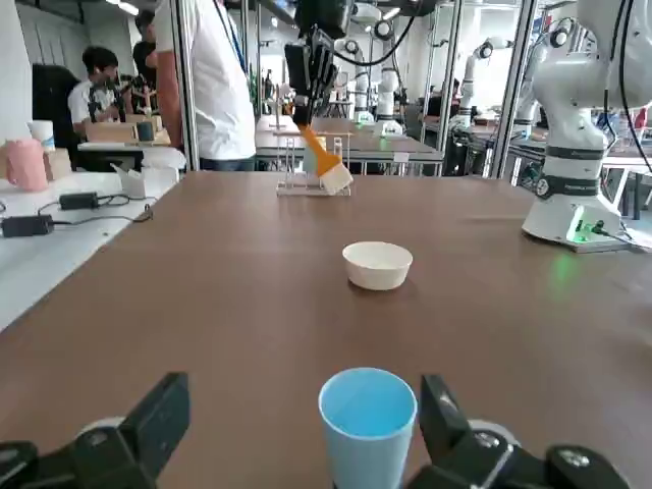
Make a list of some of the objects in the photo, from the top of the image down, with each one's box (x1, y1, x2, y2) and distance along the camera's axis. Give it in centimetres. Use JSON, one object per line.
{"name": "white paper cup", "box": [28, 120, 55, 152], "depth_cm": 128.9}
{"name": "cardboard box", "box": [86, 122, 139, 144], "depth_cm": 215.8}
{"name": "pink jug", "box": [6, 139, 48, 192], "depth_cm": 114.4}
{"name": "cardboard box", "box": [44, 149, 72, 181], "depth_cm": 131.9}
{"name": "black power adapter", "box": [59, 193, 100, 211], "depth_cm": 103.1}
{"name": "black power adapter", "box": [0, 215, 54, 238], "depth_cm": 82.9}
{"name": "white bowl", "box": [342, 241, 413, 290], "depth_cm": 70.1}
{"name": "light blue cup", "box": [319, 368, 418, 489], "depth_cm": 33.7}

